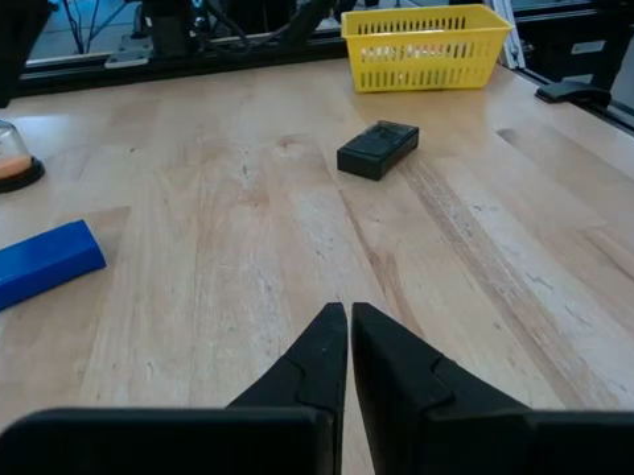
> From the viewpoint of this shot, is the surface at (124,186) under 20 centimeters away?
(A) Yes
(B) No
(B) No
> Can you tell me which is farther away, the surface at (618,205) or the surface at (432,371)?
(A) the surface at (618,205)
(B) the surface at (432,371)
(A) the surface at (618,205)
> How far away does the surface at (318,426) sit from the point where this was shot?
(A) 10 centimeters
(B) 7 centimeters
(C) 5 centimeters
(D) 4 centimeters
(D) 4 centimeters
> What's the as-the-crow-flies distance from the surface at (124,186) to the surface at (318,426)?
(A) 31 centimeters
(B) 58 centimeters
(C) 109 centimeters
(A) 31 centimeters
